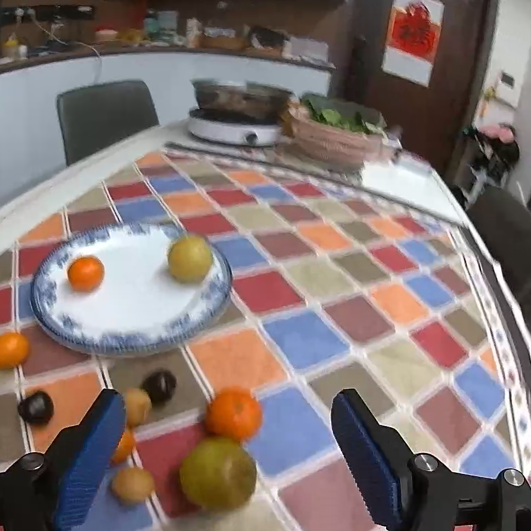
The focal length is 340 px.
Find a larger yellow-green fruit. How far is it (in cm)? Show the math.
Pixel: (191, 258)
Edge pixels: (190, 235), (190, 283)
Apparent size = 283 - 235 = 48 px
Actual size: about 4.9 cm
Distance = focal length * actual size / apparent size = 340 * 4.9 / 48 = 34.7 cm
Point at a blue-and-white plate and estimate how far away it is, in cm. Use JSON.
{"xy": [139, 310], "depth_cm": 32.5}
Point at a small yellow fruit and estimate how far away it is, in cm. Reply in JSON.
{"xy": [133, 486], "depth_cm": 18.3}
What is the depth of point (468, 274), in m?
0.465
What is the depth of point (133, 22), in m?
1.595
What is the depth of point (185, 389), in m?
0.268
